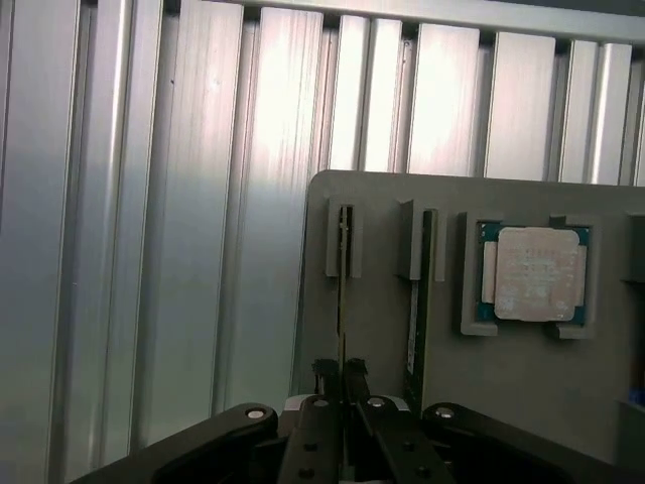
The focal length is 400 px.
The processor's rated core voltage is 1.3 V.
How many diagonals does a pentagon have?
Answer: Five diagonals
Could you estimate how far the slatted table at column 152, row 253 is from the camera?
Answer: 19.3cm
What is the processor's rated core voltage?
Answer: The processor's rated core voltage is 1.3 V.
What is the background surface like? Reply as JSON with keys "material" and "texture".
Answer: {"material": "metal", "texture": "ridged"}
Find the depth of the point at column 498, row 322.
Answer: 19.0cm
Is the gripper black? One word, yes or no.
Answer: Yes
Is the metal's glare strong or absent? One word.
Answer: Strong
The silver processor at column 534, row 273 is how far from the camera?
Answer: 17.8cm
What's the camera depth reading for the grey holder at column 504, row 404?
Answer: 19.1cm
